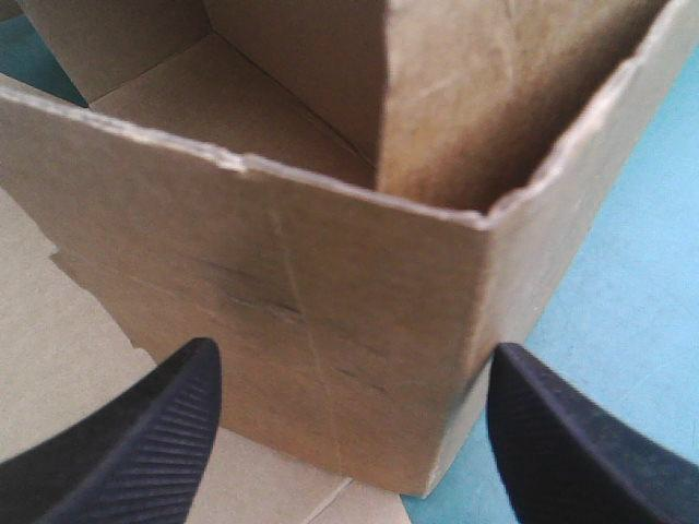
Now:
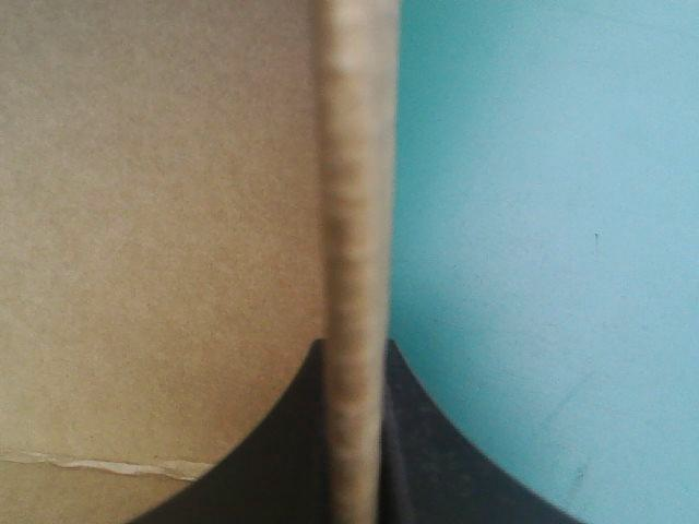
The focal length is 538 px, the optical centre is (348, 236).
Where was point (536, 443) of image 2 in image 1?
out of view
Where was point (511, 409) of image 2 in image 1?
out of view
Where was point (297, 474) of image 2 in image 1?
on the gripper
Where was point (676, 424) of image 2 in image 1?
out of view
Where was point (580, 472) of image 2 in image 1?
out of view
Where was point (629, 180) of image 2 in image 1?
out of view
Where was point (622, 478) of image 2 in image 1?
out of view
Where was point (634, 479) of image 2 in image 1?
out of view
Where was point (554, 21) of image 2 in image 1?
out of view
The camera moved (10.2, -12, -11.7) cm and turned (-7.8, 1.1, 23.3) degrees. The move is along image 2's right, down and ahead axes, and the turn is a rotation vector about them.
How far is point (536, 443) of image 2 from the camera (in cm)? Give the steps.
Same point in image 1: out of view, so can't triangulate
Depth by eye ≈ 32.9 cm
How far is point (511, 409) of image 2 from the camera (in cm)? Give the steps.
Same point in image 1: out of view, so can't triangulate
Depth by eye ≈ 33.8 cm
